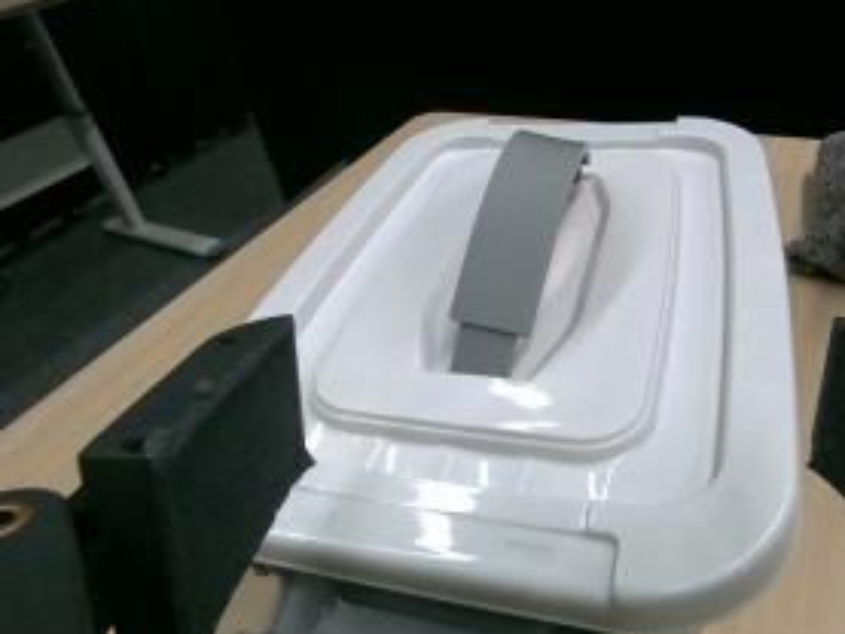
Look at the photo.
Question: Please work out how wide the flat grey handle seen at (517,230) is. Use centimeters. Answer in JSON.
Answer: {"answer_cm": 2.3}

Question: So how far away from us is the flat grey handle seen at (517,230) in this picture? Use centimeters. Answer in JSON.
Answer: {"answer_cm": 19.2}

